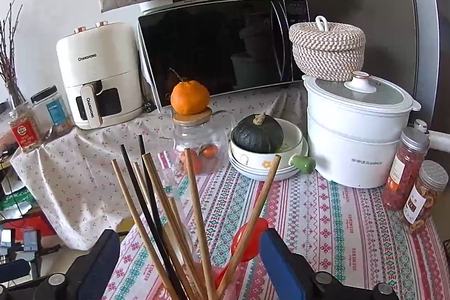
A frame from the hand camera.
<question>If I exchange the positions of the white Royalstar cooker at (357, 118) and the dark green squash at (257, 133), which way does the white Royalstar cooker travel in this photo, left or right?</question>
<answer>left</answer>
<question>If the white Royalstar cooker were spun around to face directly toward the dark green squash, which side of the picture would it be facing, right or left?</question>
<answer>left</answer>
